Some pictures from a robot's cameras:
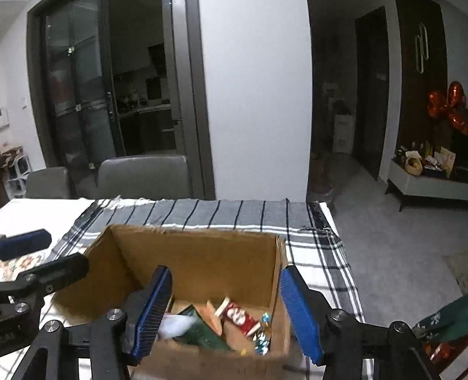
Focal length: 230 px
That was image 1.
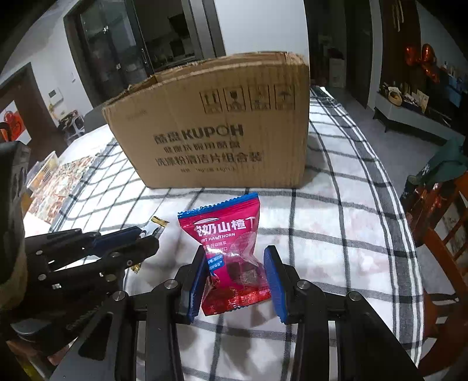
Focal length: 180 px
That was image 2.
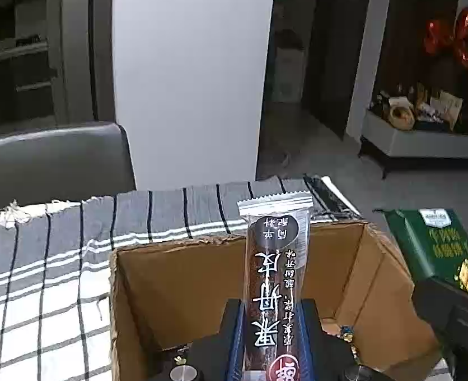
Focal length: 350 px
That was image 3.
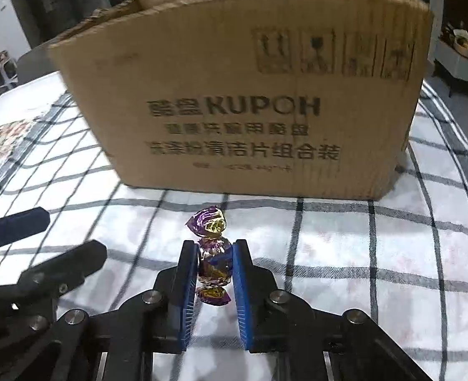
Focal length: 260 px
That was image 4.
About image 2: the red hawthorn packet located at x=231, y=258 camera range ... 0.10 metres
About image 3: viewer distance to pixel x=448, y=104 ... 2.19 metres
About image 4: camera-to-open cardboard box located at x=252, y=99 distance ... 0.14 metres
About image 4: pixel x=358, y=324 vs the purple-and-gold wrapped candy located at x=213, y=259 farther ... The purple-and-gold wrapped candy located at x=213, y=259
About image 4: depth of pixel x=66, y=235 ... 0.21 metres
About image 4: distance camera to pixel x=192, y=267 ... 0.10 metres
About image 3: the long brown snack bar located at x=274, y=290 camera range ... 0.13 metres
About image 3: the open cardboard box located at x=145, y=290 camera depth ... 0.28 metres
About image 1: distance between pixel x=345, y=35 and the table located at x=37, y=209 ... 3.83 metres
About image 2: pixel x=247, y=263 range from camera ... 0.10 metres
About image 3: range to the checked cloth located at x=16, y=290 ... 0.40 metres
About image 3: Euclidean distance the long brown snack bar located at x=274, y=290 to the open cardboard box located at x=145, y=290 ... 0.19 metres
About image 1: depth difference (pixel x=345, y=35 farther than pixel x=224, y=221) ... 1.95 metres
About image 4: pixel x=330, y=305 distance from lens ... 0.15 metres
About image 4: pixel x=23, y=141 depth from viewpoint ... 0.36 metres
